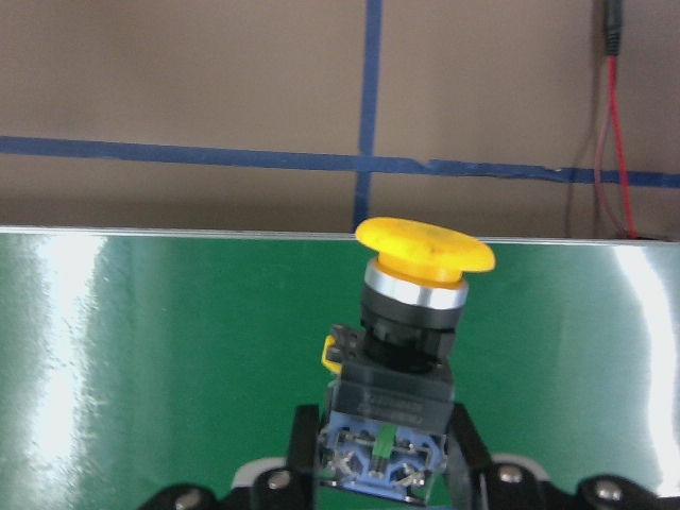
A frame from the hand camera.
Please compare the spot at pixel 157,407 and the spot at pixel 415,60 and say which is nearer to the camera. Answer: The spot at pixel 157,407, by the look of it.
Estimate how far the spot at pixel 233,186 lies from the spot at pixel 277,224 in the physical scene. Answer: They're about 0.036 meters apart.
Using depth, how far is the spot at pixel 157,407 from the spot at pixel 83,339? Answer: ~0.049 meters
